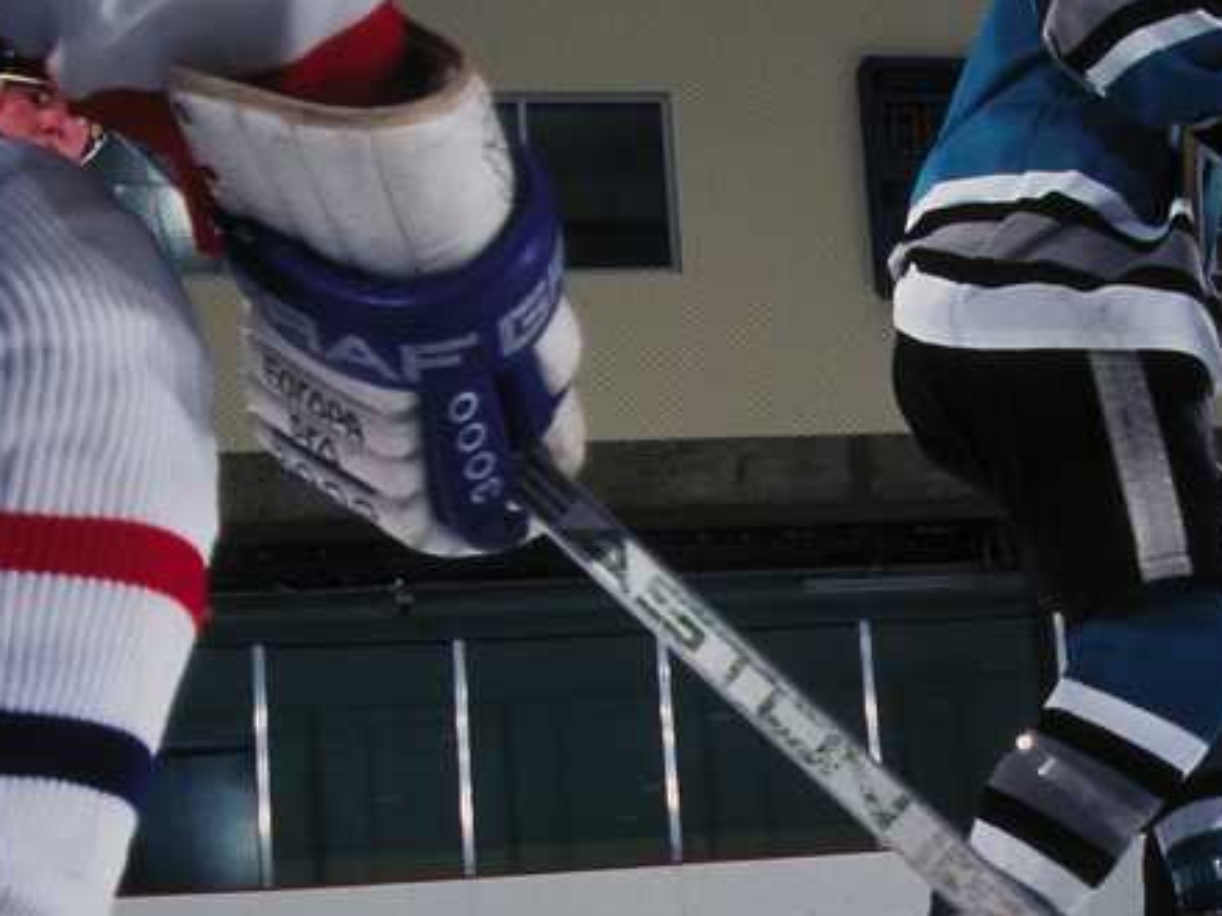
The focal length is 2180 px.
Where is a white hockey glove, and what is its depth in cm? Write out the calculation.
Location: (393, 302)
Edge pixels: (307, 101), (499, 544)
Apparent span = sqrt((499 - 307)^2 + (544 - 101)^2) = 483 px
Physical span ≈ 22.3 cm
Depth = focal length * physical span / apparent span = 2180 * 22.3 / 483 = 100.7 cm
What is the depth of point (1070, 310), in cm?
243.5
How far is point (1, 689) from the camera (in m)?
0.92
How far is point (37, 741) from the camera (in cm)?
92.7
